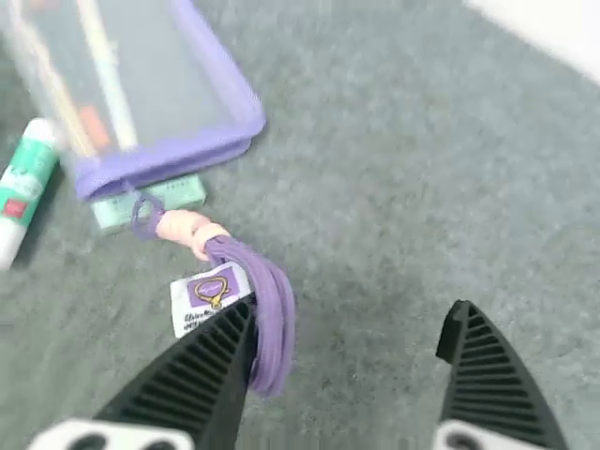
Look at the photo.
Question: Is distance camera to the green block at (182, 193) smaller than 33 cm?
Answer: Yes

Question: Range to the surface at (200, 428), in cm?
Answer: 7.9 cm

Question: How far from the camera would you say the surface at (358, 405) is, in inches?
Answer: 10.0 in

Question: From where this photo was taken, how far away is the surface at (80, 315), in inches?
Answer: 8.6 in

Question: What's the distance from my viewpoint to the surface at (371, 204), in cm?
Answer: 30.7 cm

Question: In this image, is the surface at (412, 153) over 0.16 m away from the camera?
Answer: Yes

